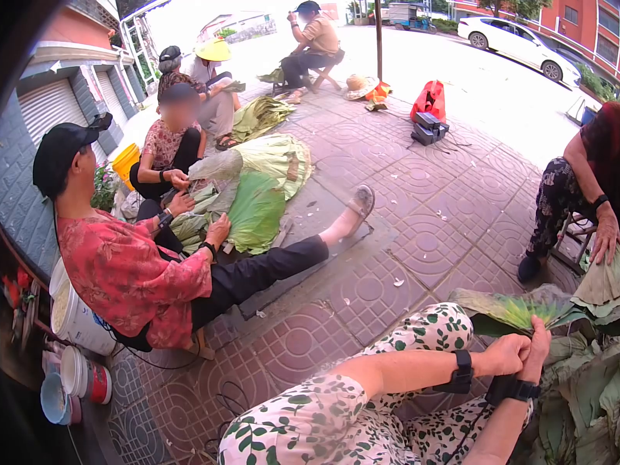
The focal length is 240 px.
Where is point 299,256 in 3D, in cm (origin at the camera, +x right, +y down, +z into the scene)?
(-3.6, 8.2, 82.5)

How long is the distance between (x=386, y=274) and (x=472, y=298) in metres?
0.405

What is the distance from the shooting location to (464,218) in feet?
3.129

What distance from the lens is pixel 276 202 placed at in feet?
2.827

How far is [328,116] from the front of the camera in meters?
1.814

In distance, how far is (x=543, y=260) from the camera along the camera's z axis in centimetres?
65.7

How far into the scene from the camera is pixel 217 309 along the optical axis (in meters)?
0.710

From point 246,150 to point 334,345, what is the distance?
102.6 centimetres

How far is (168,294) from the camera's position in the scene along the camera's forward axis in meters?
0.518

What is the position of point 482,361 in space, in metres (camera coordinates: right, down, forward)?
(0.259, 0.200, 0.257)

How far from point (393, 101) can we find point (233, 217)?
1892 mm

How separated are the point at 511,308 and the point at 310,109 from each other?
6.867 ft

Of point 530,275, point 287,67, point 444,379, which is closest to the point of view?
point 444,379

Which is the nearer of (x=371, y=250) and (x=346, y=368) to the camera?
(x=346, y=368)

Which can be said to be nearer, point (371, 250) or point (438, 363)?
point (438, 363)

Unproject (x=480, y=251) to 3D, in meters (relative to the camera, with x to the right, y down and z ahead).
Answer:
(0.725, 0.075, 0.834)

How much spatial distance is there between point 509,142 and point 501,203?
0.949 meters

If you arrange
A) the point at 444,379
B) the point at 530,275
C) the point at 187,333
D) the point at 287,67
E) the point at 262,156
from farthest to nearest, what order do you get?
1. the point at 287,67
2. the point at 262,156
3. the point at 530,275
4. the point at 187,333
5. the point at 444,379

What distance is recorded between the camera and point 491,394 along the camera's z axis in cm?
25.0

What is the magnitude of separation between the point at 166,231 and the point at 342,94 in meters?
2.037

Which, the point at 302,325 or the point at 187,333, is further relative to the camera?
the point at 302,325

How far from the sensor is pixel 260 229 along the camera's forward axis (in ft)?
2.726

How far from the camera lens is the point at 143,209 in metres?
0.846
